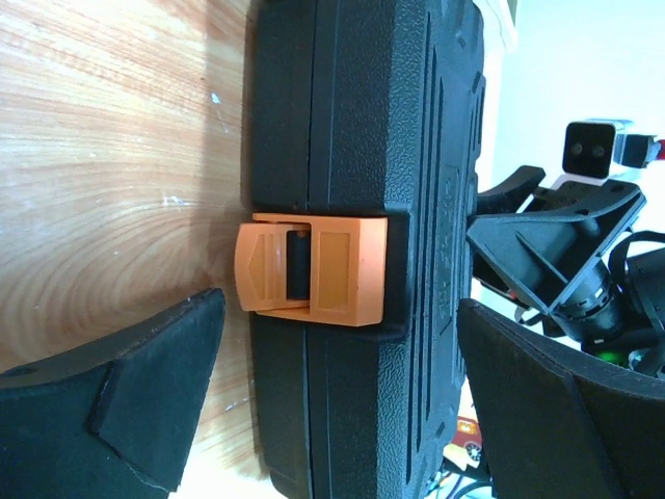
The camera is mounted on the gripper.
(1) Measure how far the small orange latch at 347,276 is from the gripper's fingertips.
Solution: Roughly 2 centimetres.
